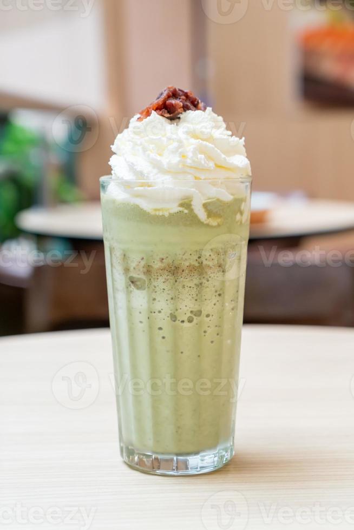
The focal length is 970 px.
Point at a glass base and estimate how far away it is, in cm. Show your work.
Location: (177, 461)
Edges: (125, 461), (228, 461)
Span in the image = 228 − 125 = 103 px
True span ≈ 5.5 cm
Depth = focal length × true span / span in the image = 970 × 5.5 / 103 = 51.8 cm
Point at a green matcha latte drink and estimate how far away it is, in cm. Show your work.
Location: (176, 284)
Edges: (176, 90), (176, 474)
Span in the image = 474 − 90 = 384 px
True span ≈ 20.5 cm
Depth = focal length × true span / span in the image = 970 × 20.5 / 384 = 51.8 cm
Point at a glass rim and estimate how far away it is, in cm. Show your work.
Location: (181, 180)
Edges: (99, 180), (251, 180)
Span in the image = 251 − 99 = 152 px
True span ≈ 8.0 cm
Depth = focal length × true span / span in the image = 970 × 8.0 / 152 = 51.1 cm
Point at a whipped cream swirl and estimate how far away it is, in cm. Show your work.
Location: (178, 163)
Edges: (112, 167), (246, 158)
Span in the image = √((246 − 112)² + (167 − 158)²) = 134 px
True span ≈ 7.0 cm
Depth = focal length × true span / span in the image = 970 × 7.0 / 134 = 50.7 cm
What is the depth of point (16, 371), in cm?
65.6
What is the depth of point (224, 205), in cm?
50.6
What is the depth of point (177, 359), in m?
0.519
